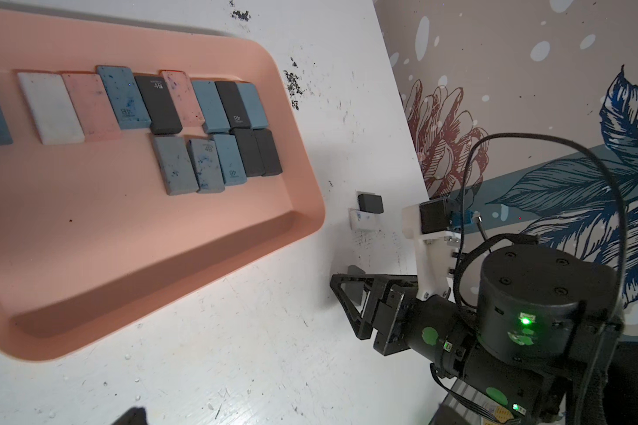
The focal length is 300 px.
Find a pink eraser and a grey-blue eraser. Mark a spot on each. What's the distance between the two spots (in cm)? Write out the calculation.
Pink eraser: pixel (84, 85), depth ≈ 21.6 cm
Grey-blue eraser: pixel (116, 76), depth ≈ 23.1 cm
Gap in the image plane ≈ 2.1 cm
Depth gap = 23.1 - 21.6 = 1.5 cm
Straight-line distance = sqrt(gap in the image plane^2 + depth gap^2) = sqrt(2.1^2 + 1.5^2) = 2.6 cm
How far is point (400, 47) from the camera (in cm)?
59.7
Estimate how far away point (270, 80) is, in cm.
31.0
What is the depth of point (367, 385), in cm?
37.2
